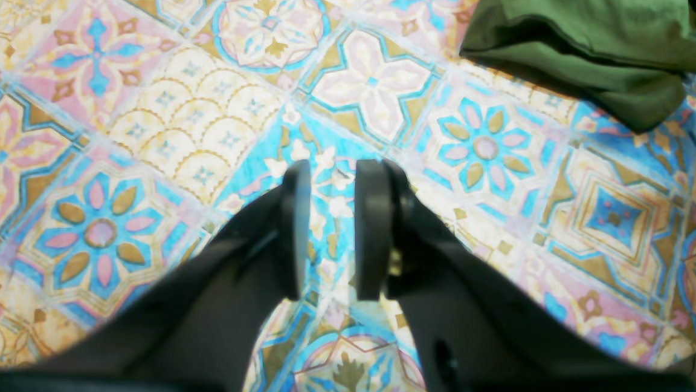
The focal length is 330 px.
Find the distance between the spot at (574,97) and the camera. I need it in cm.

24.1 centimeters from the camera.

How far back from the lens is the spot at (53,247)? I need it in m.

Its depth is about 0.187 meters.

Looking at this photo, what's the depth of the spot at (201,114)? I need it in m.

The depth is 0.219 meters.

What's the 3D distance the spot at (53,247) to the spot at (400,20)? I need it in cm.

My estimate is 27.6 centimeters.

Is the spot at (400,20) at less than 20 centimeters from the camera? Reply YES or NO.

NO

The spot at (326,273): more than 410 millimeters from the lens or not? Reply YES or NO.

NO

